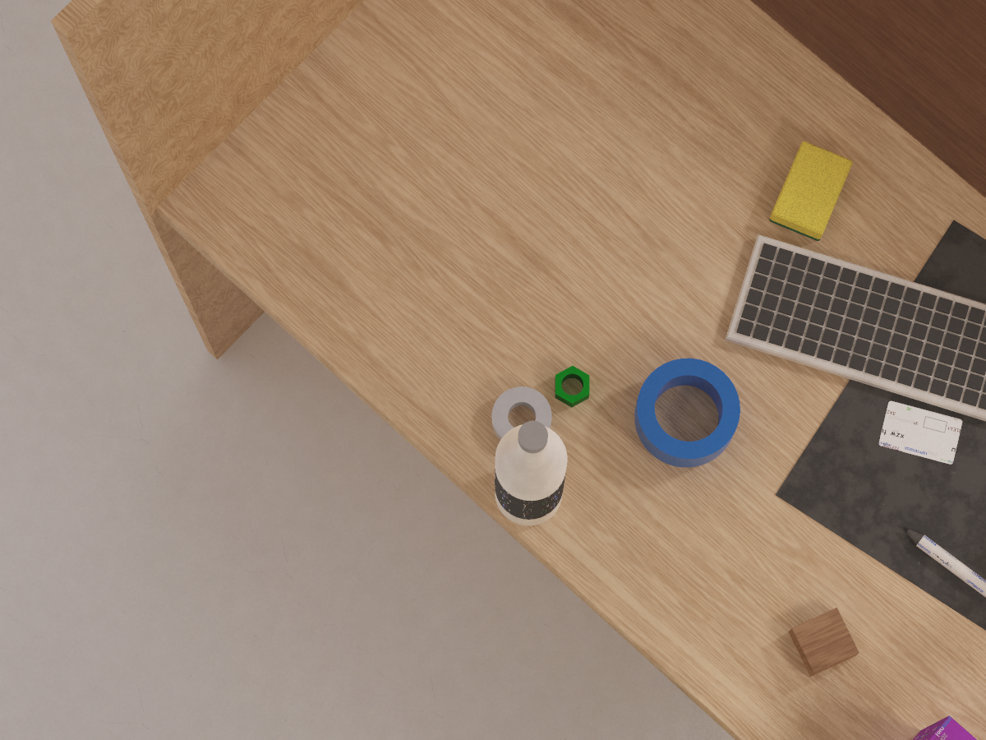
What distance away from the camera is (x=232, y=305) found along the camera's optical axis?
3244 mm

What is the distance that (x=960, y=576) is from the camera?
8.514 feet

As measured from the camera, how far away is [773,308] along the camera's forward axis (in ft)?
8.737

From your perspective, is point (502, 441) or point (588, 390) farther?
point (588, 390)

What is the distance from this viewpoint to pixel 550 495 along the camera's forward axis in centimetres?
247.8

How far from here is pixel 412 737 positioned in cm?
324.6

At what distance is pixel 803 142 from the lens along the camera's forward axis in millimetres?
2701

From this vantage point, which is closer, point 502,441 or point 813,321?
point 502,441

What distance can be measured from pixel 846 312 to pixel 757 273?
111 mm

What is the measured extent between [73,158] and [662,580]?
1291 mm

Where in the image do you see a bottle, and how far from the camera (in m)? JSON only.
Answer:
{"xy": [530, 474], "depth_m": 2.412}

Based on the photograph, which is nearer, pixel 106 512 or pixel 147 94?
pixel 147 94

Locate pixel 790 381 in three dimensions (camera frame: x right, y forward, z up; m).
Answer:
(0.339, 2.662, -0.014)

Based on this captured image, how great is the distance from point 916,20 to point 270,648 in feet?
4.051

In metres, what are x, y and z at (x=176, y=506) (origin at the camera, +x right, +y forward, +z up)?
(-0.451, 3.325, -0.195)

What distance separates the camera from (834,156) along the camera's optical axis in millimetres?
2696

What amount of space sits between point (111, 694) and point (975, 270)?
1.354 m

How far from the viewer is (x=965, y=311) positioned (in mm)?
2662

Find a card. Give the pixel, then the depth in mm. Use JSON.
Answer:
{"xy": [920, 432], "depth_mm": 2645}
